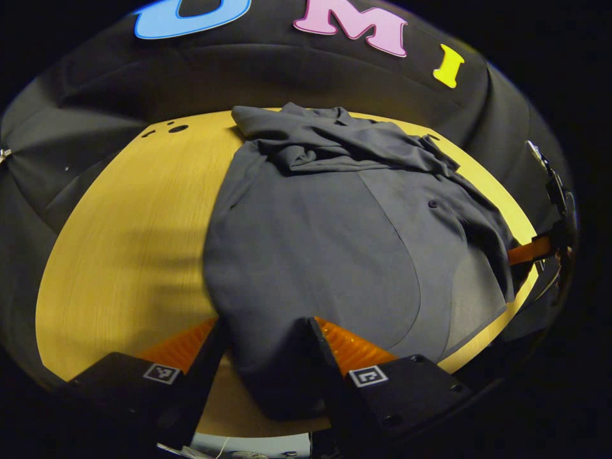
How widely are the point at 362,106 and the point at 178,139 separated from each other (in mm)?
576

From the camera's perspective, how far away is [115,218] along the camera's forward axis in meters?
0.184

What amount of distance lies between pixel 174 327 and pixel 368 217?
0.758 ft

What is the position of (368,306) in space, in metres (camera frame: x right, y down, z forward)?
(0.056, 0.073, 0.159)

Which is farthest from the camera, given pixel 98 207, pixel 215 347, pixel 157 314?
pixel 98 207

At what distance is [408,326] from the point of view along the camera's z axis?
0.148m

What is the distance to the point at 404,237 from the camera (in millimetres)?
215

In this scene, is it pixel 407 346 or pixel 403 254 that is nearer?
pixel 407 346

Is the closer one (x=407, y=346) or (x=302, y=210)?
(x=407, y=346)

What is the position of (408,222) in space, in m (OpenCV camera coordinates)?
(0.129, -0.011, 0.233)

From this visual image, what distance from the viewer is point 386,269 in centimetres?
18.5

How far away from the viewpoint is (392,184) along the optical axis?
0.282m

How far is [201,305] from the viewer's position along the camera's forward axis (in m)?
0.141

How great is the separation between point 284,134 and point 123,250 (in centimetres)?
27.6

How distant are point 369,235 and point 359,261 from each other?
0.039m

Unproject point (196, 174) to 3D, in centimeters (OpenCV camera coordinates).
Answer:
(-15.7, -9.4, 25.6)

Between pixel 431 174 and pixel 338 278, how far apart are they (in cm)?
31.6

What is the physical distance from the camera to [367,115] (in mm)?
589

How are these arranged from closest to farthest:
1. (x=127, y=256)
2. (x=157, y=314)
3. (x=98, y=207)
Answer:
(x=157, y=314) < (x=127, y=256) < (x=98, y=207)

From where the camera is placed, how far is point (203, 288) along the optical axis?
150 mm

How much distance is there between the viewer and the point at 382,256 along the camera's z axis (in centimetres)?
19.5

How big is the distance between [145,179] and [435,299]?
17.11 inches

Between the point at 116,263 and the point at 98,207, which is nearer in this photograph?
the point at 116,263
